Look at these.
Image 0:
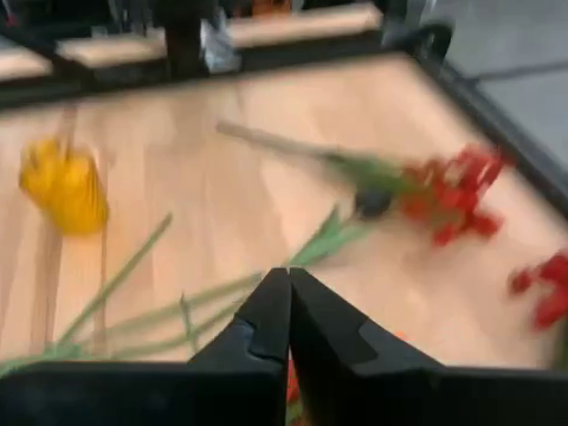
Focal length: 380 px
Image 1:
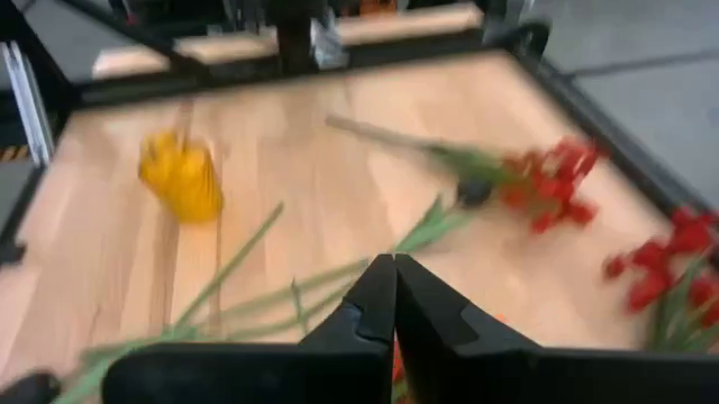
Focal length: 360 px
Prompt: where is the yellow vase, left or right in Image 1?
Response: Left

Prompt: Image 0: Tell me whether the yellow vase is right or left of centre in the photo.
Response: Left

